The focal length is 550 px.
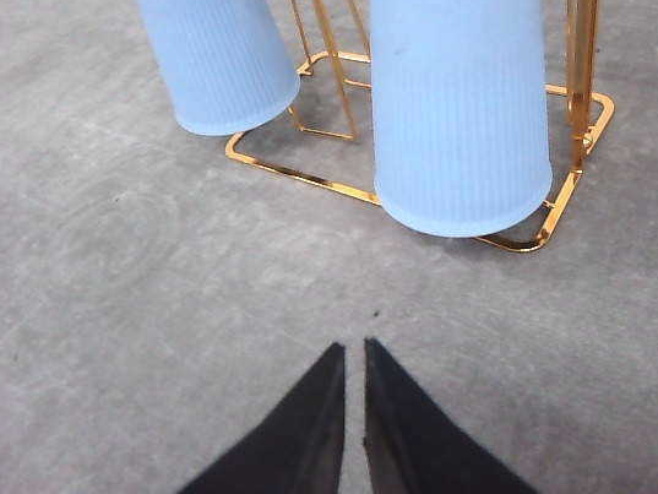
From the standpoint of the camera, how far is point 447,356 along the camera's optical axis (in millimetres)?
251

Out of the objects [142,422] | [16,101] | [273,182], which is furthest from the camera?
[16,101]

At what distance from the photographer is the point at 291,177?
0.355 m

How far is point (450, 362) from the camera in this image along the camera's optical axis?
0.249 meters

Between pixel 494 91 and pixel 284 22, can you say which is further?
pixel 284 22

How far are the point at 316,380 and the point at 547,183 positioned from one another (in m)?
0.176

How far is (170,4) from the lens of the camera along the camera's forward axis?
283mm

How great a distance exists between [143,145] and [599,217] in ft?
1.051

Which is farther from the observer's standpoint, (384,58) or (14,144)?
(14,144)

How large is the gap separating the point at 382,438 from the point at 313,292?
0.664 ft

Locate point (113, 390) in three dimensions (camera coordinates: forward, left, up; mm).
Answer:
(289, 108, -72)

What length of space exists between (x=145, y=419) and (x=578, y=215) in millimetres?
237

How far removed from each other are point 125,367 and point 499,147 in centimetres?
21.6

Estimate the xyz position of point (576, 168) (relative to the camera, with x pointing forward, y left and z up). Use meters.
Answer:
(0.292, -0.133, 0.042)

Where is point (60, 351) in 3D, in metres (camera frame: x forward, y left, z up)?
(0.315, 0.147, -0.057)

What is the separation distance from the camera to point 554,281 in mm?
260

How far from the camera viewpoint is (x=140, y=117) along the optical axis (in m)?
0.451

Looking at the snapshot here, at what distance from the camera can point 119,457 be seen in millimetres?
264

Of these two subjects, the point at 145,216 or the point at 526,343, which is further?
the point at 145,216

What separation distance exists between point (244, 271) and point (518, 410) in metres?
0.163

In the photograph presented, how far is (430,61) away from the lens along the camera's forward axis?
196mm

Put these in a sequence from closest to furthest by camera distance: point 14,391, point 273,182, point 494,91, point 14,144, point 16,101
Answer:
point 494,91 → point 14,391 → point 273,182 → point 14,144 → point 16,101

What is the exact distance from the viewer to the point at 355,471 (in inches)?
9.08
